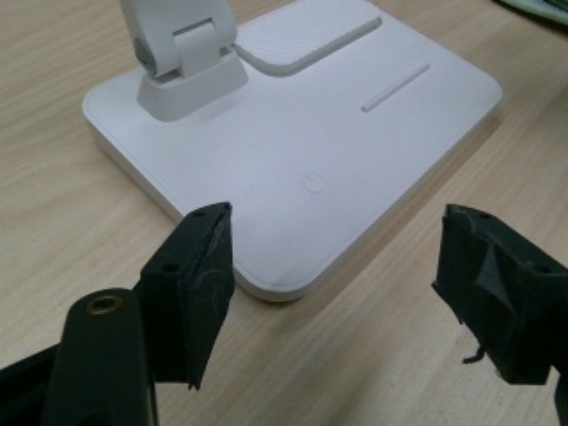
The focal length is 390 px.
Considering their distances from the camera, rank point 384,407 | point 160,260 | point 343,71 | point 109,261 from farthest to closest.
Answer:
point 343,71
point 109,261
point 384,407
point 160,260

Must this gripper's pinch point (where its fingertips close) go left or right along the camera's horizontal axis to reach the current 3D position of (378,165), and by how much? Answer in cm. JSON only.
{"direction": "right", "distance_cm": 2.2}

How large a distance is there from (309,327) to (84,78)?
0.164 meters

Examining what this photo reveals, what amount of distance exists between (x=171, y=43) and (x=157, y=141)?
3.6 centimetres

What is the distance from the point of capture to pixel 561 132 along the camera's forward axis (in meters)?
0.193

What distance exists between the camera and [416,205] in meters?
0.160

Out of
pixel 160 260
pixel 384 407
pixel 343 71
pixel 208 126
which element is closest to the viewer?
pixel 160 260

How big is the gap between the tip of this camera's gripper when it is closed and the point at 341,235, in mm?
22

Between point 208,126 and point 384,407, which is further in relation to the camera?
point 208,126

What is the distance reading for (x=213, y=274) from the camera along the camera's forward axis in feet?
0.262

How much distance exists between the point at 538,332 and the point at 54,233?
0.151 metres

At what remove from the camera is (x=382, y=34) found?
0.206 meters

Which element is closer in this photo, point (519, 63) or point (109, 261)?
point (109, 261)

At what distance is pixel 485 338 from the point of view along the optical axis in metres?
0.078

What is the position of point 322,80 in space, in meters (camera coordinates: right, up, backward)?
(0.018, 0.062, -0.180)

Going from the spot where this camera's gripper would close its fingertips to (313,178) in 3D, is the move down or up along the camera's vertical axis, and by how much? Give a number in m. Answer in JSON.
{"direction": "up", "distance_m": 0.021}

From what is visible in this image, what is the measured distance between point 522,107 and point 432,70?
5.8 cm

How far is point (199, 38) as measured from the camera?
5.80 inches

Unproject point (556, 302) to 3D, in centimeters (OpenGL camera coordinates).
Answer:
(4.9, -1.6, -6.6)

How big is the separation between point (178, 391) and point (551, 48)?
0.954 feet

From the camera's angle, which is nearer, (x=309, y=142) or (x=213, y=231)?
(x=213, y=231)

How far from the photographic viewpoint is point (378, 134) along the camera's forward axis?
0.163 m

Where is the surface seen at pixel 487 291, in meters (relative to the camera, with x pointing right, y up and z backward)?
(0.042, -0.016, -0.077)

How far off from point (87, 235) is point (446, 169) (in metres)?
0.151

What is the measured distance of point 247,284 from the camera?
12.6 cm

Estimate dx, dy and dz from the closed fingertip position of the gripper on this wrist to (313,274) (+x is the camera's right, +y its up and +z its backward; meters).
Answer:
(-0.006, -0.013, -0.013)

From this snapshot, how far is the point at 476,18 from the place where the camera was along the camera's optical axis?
258 mm
